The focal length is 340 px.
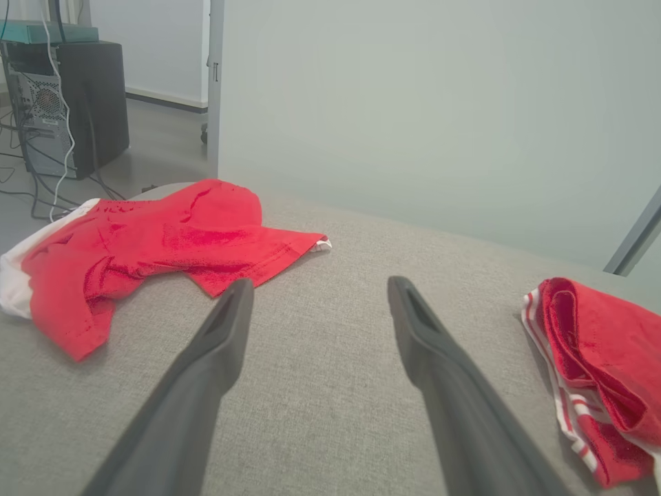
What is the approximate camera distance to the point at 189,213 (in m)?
0.368

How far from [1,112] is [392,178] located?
234.1 cm

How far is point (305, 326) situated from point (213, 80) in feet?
2.211

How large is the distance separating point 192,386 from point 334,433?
0.156 meters

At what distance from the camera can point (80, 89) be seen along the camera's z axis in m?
1.169

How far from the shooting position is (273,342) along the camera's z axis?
9.51 inches

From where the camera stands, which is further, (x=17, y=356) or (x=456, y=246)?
(x=456, y=246)

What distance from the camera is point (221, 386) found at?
75 millimetres

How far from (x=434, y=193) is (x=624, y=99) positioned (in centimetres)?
38.2

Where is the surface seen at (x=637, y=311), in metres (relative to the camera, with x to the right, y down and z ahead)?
(0.250, 0.052, 0.268)

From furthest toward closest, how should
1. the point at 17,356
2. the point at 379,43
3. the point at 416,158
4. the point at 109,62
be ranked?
1. the point at 109,62
2. the point at 416,158
3. the point at 379,43
4. the point at 17,356

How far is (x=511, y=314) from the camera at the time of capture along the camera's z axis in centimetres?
31.9

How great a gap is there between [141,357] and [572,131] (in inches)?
32.06

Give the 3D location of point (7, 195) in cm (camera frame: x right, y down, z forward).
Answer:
(-109.0, -17.8, 109.8)

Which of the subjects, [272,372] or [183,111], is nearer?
[272,372]

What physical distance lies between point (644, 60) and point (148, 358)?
890 mm

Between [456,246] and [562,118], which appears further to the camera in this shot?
[562,118]

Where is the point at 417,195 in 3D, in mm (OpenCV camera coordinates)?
(196, -118, 774)

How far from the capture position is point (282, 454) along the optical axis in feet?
0.594

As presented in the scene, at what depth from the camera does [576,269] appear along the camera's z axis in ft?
1.521

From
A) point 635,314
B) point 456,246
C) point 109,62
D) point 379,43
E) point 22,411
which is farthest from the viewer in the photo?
point 109,62

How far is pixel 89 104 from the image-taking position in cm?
125.1

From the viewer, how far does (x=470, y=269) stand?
390 millimetres
